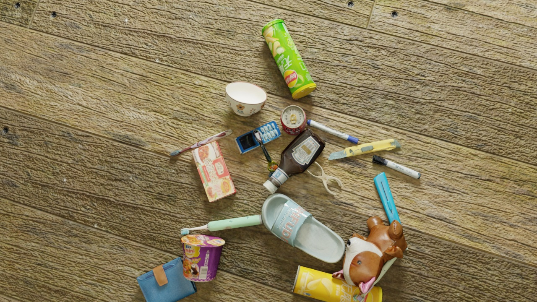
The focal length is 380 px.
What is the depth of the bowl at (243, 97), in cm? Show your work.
Edges: (225, 97), (266, 97)
True span across the view ≈ 11.2 cm
Span in pixels = 266 − 225 = 41 px
Distance = focal length × true span / span in pixels = 380 × 11.2 / 41 = 103.8 cm
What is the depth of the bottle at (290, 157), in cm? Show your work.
Edges: (265, 188), (318, 136)
True span across the view ≈ 19.6 cm
Span in pixels = √((318 − 265)² + (188 − 136)²) = 74 px
Distance = focal length × true span / span in pixels = 380 × 19.6 / 74 = 100.6 cm
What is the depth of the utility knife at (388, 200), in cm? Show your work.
Edges: (383, 172), (399, 223)
True span across the view ≈ 14.0 cm
Span in pixels = √((399 − 383)² + (223 − 172)²) = 53 px
Distance = focal length × true span / span in pixels = 380 × 14.0 / 53 = 100.4 cm
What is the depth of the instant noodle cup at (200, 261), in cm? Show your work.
Edges: (203, 234), (203, 282)
True span across the view ≈ 12.2 cm
Span in pixels = 282 − 234 = 48 px
Distance = focal length × true span / span in pixels = 380 × 12.2 / 48 = 96.6 cm
